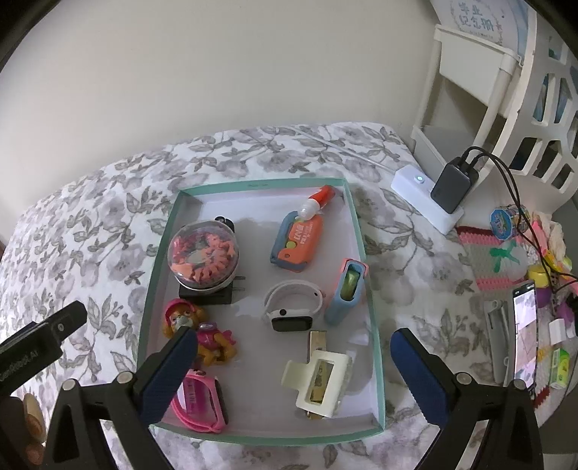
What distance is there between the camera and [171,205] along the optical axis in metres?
0.325

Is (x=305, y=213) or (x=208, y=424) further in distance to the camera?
(x=305, y=213)

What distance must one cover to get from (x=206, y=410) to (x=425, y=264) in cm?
29.5

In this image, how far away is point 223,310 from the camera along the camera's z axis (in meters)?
0.227

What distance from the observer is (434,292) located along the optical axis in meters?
0.229

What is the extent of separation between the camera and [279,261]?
243 mm

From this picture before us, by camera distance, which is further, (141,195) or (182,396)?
(141,195)

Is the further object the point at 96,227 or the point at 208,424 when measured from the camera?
the point at 96,227

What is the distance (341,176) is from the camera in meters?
0.343

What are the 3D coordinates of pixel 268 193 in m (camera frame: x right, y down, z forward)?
(-0.027, -0.057, 0.315)

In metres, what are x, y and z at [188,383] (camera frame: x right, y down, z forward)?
(-0.096, 0.136, 0.169)

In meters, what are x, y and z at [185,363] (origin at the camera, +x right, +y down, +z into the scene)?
(-0.046, 0.055, 0.084)

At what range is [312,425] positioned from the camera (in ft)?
0.516

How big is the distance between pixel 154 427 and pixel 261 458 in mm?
118

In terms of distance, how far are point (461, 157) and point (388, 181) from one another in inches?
5.17

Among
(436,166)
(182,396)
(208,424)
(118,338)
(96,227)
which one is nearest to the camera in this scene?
(208,424)

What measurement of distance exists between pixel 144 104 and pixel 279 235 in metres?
0.432

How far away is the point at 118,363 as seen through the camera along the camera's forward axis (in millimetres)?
189

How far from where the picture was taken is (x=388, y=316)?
0.218 m

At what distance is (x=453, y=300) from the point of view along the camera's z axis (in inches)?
8.66

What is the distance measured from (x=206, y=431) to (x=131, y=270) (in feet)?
0.741

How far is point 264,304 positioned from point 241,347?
0.050 metres

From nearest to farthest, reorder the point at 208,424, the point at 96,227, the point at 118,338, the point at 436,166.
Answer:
1. the point at 208,424
2. the point at 118,338
3. the point at 96,227
4. the point at 436,166
